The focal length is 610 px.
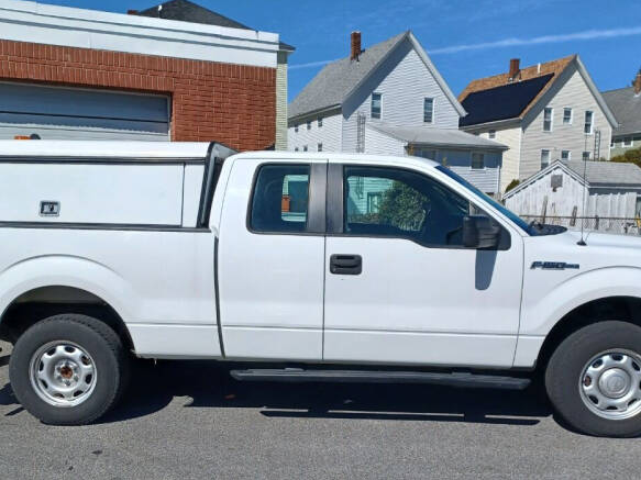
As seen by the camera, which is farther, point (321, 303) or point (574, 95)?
point (574, 95)

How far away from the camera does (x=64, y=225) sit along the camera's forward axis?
14.6 ft

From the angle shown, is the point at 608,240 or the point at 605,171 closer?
the point at 608,240

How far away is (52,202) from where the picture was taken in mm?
4506

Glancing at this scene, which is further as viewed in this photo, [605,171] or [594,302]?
[605,171]

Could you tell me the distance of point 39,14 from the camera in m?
7.93

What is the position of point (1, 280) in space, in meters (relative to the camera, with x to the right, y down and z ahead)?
(-2.40, 0.31, 4.48)

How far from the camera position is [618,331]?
4.40m

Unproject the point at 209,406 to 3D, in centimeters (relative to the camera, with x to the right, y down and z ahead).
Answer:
(-94, 142, 505)

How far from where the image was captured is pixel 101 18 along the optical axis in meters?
8.21

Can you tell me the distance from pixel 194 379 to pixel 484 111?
39.8 metres

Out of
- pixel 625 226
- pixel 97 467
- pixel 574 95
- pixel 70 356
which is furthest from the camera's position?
pixel 574 95

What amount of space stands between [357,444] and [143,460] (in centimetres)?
150

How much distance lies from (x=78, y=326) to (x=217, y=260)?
1.19 m

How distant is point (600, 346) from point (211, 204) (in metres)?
3.00

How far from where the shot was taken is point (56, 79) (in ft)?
26.5

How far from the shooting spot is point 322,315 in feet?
14.6

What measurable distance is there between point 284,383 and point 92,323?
6.58 feet

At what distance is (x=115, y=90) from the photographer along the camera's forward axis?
8.51m

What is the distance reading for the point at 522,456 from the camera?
13.7 feet

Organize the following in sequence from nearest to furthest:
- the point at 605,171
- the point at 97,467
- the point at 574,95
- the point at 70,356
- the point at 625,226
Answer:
1. the point at 97,467
2. the point at 70,356
3. the point at 625,226
4. the point at 605,171
5. the point at 574,95

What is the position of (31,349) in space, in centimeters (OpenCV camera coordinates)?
(-220, 83, 450)

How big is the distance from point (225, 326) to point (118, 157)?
1487 mm
